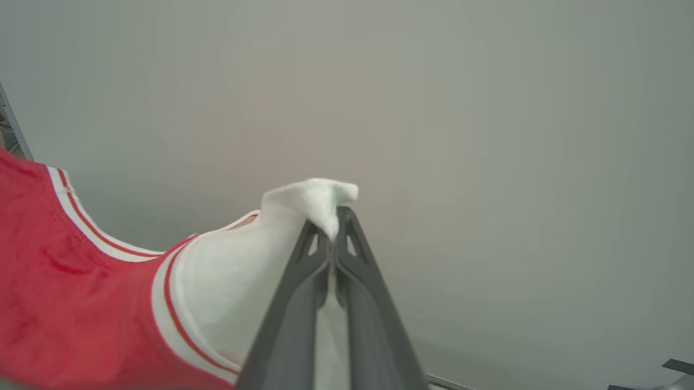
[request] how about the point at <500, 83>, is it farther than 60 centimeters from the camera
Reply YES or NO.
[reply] NO
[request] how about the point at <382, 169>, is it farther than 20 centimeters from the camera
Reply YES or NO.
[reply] YES
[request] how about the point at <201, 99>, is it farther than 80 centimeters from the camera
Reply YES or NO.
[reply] NO
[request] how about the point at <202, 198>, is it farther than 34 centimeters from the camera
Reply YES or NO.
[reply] YES
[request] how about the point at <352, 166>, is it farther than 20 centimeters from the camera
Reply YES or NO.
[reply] YES
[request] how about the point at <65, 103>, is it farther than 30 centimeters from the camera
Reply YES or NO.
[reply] YES
